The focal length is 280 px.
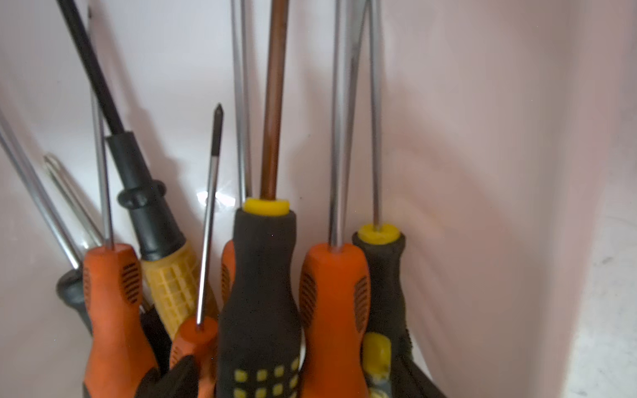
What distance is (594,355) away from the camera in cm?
11.8

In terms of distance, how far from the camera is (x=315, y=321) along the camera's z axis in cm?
8.8

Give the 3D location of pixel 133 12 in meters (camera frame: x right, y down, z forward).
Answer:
(-0.063, -0.058, 0.093)

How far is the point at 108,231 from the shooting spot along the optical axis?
109 mm

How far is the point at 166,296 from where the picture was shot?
105mm

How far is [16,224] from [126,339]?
0.207 ft

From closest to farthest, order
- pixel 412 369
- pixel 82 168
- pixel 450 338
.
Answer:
pixel 412 369
pixel 82 168
pixel 450 338

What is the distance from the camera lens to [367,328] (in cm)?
10.4

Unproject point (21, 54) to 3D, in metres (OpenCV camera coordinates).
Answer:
(-0.104, -0.047, 0.093)

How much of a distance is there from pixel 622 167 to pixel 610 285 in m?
0.042

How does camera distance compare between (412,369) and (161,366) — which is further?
(161,366)

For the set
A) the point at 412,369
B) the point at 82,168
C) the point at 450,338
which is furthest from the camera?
the point at 450,338

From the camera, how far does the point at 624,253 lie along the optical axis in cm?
11.3

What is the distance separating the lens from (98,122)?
0.100m

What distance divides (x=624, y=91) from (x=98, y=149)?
0.194 meters

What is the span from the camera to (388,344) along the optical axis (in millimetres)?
103

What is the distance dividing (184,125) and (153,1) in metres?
0.037

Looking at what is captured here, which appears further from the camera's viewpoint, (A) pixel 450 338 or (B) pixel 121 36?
(A) pixel 450 338

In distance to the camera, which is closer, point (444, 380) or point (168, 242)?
point (168, 242)

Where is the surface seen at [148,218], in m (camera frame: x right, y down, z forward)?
(-0.062, 0.007, 0.098)

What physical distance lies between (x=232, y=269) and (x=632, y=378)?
161 millimetres

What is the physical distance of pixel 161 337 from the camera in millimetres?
112

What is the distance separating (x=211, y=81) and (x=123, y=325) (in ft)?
0.287
